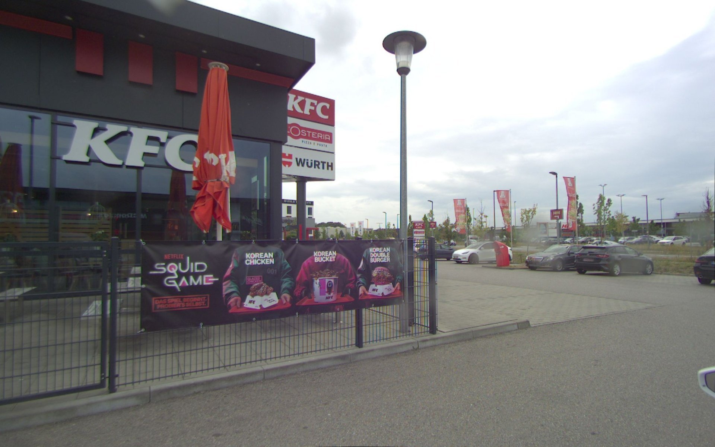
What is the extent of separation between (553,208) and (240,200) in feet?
162

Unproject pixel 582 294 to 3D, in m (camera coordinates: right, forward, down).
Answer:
(5.71, 9.40, 1.68)

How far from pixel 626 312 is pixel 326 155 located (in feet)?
143

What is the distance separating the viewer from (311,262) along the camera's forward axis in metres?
4.13

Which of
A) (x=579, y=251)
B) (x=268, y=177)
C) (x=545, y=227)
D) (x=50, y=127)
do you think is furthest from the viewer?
(x=545, y=227)

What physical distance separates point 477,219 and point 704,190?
58.1 feet

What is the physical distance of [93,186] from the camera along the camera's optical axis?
8.65 metres

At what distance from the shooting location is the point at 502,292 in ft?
31.2

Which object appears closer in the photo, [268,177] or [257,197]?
[268,177]

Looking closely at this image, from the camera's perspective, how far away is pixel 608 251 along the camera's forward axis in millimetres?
17280

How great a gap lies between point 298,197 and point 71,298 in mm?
39692

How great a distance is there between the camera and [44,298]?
7772 mm

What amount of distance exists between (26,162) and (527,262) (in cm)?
2303

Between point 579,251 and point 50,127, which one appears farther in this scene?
point 579,251

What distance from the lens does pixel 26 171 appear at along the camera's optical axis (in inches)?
515

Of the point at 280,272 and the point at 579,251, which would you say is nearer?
the point at 280,272

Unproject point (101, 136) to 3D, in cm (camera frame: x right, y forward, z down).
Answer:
(-605, 858, -202)

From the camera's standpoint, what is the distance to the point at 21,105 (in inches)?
316

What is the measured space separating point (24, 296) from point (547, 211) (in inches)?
1018

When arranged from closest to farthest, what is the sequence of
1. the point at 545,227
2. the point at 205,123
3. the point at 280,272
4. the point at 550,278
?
the point at 280,272 → the point at 205,123 → the point at 550,278 → the point at 545,227

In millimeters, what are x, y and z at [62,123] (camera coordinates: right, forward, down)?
(-6813, 8373, -2259)

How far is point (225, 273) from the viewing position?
3.59 metres

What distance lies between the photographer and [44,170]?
322 inches
